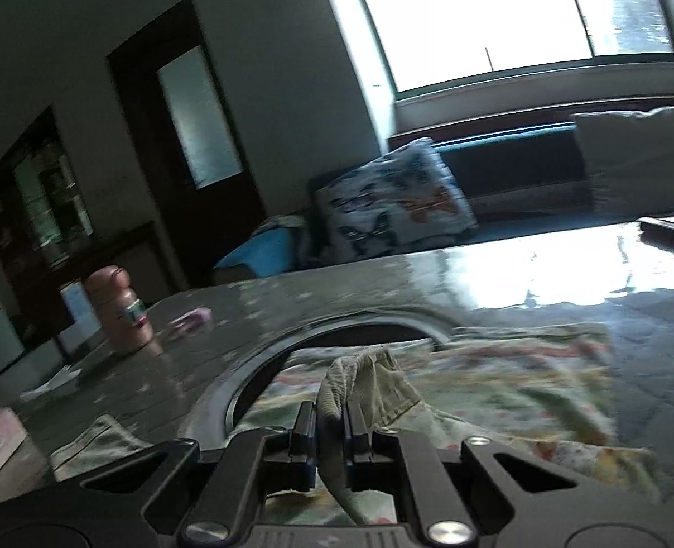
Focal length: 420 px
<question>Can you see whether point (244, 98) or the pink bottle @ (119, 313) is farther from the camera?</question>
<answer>point (244, 98)</answer>
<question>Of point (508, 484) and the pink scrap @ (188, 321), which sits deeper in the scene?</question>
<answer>pink scrap @ (188, 321)</answer>
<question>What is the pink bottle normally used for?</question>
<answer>Holding drinks</answer>
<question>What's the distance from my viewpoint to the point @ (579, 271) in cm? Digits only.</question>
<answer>45.7</answer>
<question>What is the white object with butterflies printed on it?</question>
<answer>A cushion</answer>
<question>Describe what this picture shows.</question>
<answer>A black gripper holds part of a patterned cloth over a shiny dark table, with a pink bottle to the left and a blue sofa with cushions under a bright window behind.</answer>
